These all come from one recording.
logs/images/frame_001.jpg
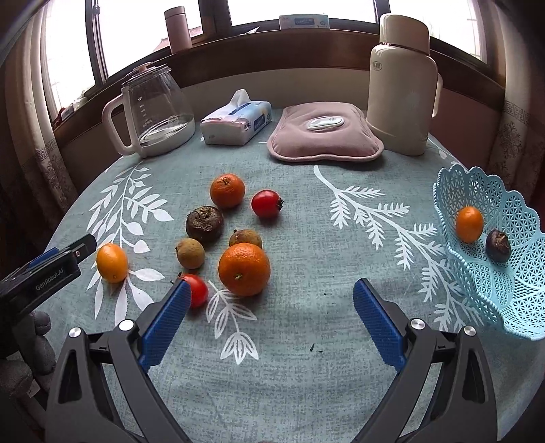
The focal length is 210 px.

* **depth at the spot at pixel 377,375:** 0.10 m
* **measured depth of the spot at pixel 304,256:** 0.18 m
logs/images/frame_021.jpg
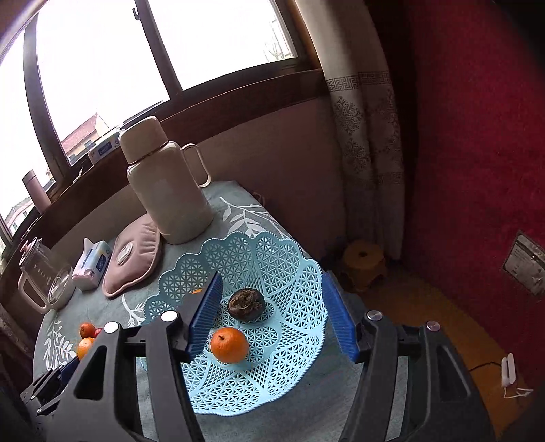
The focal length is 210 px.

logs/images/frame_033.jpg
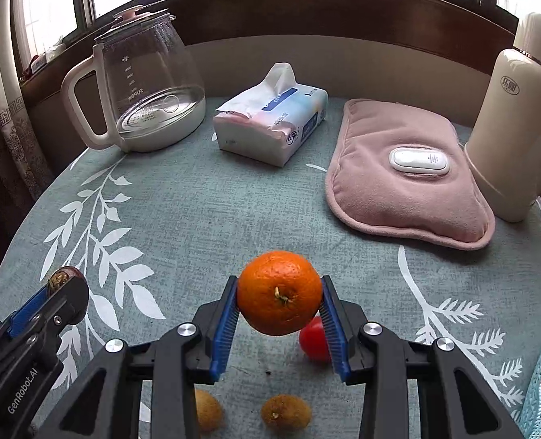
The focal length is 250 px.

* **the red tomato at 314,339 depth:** 0.13 m
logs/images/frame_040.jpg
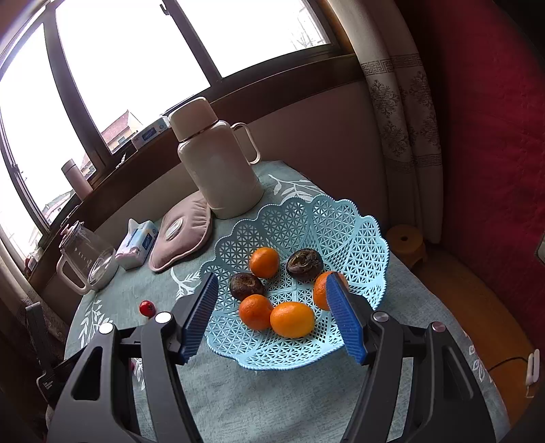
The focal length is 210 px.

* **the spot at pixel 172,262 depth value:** 0.37 m
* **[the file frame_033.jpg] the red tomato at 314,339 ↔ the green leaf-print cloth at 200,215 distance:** 0.15 m
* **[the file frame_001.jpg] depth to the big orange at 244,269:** 0.14 m
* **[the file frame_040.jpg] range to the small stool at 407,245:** 0.81 m
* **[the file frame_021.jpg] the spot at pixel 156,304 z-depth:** 0.22 m
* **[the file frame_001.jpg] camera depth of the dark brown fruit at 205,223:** 0.19 m
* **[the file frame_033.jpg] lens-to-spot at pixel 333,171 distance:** 0.22 m
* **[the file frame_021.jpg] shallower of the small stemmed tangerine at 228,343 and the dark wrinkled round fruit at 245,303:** The small stemmed tangerine
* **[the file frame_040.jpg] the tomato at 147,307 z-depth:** 0.29 m
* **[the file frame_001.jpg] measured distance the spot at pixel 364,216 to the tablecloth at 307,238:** 0.07 m
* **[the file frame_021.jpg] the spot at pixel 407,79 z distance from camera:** 0.51 m
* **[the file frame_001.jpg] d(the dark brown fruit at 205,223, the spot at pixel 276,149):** 0.16 m
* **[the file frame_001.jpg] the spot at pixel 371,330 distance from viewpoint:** 0.08 m
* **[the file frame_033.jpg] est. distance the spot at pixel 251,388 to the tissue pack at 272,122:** 0.23 m
